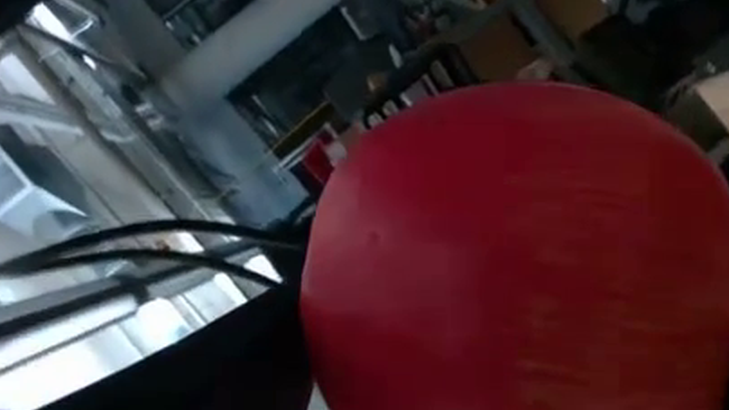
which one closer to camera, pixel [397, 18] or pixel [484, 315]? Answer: Pixel [484, 315]
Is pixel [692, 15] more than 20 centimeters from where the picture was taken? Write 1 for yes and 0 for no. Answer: 1
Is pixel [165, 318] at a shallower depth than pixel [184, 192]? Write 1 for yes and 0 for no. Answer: 1
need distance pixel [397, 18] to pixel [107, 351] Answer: 250 centimeters
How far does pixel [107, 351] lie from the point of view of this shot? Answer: 323 centimeters
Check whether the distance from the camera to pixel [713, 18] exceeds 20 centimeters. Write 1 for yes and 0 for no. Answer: 1
